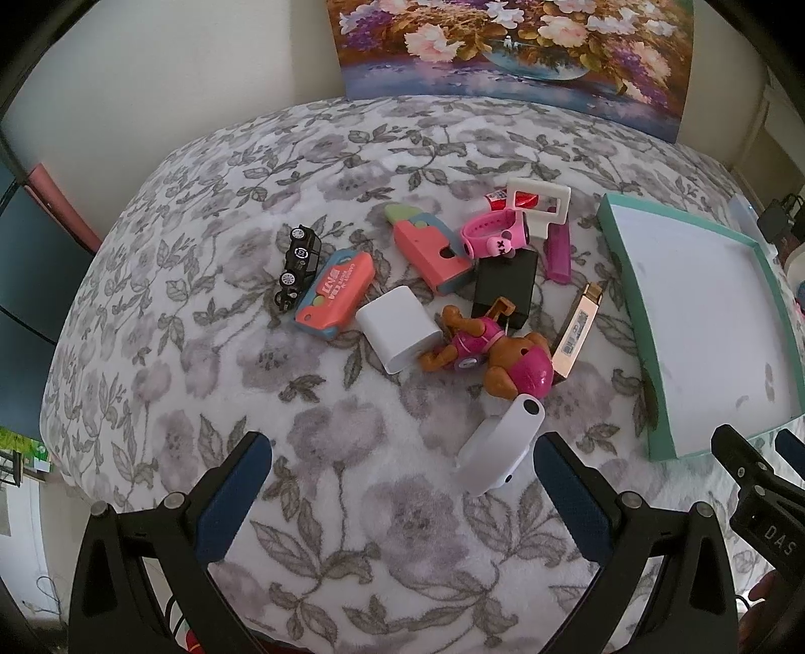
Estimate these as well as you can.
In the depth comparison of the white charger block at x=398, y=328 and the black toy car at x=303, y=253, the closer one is the white charger block.
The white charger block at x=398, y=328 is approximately 4.1 centimeters in width.
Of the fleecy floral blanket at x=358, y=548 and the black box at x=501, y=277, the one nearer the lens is the fleecy floral blanket.
